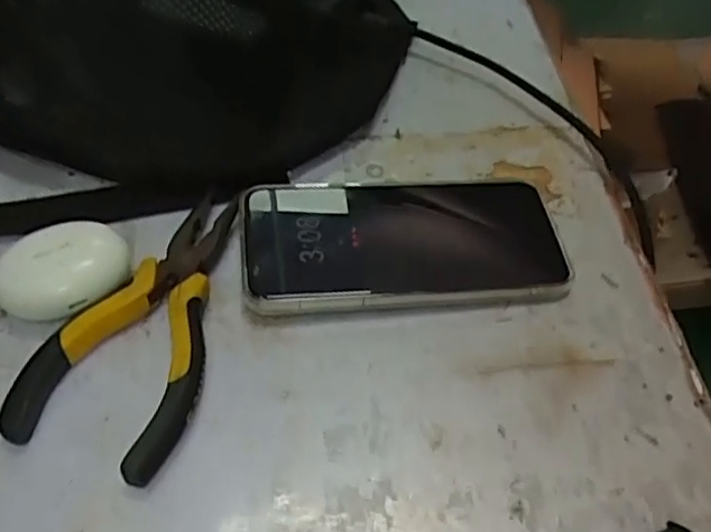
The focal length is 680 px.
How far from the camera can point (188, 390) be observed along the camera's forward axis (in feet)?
0.937

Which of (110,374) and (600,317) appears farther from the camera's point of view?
(600,317)

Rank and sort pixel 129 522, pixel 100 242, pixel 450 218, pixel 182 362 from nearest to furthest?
pixel 129 522
pixel 182 362
pixel 100 242
pixel 450 218

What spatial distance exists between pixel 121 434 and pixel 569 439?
0.191 m

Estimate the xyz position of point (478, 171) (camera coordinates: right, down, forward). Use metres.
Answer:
(0.072, -0.055, 0.396)

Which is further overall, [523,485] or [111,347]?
[111,347]

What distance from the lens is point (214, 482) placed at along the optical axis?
0.890 feet

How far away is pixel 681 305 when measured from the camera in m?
1.243

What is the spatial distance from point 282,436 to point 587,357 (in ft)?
0.483

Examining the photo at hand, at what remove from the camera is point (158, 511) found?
26.3 cm

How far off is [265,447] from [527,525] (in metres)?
0.111

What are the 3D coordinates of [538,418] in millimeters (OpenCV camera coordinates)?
(81, 68, 299)

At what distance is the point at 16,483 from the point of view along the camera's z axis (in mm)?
267

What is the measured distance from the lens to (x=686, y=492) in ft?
0.916

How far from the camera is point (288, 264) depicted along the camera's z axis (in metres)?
0.326

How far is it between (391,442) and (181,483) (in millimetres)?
87

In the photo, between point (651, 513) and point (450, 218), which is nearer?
point (651, 513)

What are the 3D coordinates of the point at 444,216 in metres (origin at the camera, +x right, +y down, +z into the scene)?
(0.046, -0.026, 0.353)

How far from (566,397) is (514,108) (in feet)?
0.677

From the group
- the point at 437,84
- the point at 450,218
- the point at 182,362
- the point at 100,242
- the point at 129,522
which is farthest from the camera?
the point at 437,84

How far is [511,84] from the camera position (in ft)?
1.435

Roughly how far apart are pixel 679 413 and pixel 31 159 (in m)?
0.356

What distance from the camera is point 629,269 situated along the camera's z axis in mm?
356
